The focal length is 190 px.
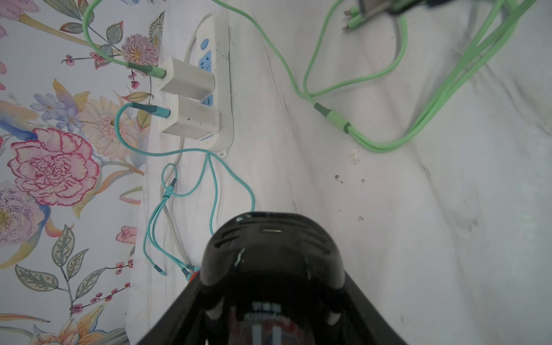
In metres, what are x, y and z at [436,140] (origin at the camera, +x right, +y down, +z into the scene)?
(0.118, -0.018, 0.140)

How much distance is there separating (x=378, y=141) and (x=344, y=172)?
0.124 ft

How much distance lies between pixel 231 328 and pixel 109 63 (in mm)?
607

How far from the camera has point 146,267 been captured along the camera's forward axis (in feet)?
1.50

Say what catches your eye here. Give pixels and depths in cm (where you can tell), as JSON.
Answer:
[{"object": "black electric shaver", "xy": [270, 262]}, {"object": "power strip", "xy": [219, 59], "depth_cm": 28.4}]

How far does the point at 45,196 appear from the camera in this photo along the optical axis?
412 mm

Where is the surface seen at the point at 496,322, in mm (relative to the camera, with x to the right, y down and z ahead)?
(135, 87, 117)

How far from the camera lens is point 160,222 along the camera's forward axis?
42.4 cm

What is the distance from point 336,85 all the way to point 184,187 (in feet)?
1.03

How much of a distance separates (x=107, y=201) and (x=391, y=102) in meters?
0.62

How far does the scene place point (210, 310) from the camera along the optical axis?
72 mm

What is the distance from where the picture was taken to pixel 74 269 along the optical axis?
1.512ft

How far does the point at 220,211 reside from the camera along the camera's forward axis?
11.59 inches

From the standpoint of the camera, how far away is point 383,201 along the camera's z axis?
0.519 ft

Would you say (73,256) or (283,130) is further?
(73,256)

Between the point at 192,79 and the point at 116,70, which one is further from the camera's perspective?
the point at 116,70

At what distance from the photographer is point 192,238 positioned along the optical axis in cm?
33.9

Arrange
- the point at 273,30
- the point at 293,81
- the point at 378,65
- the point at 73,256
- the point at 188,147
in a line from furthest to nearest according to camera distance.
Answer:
the point at 73,256, the point at 188,147, the point at 273,30, the point at 293,81, the point at 378,65
